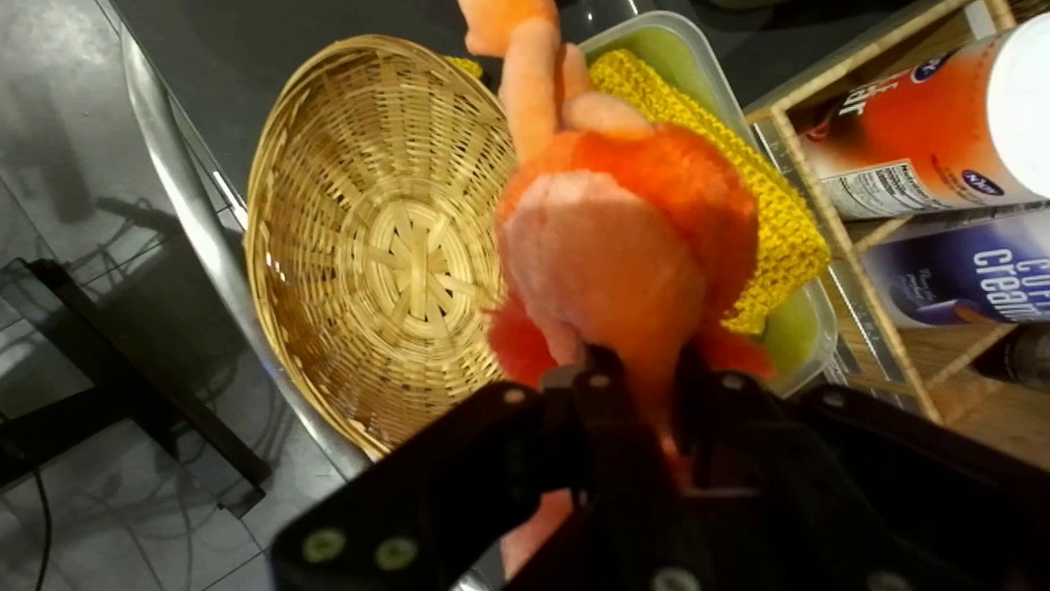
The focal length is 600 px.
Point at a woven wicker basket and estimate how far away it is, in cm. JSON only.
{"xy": [384, 162], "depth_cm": 35.3}
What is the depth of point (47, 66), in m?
1.101
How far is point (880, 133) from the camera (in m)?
0.298
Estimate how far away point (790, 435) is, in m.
0.101
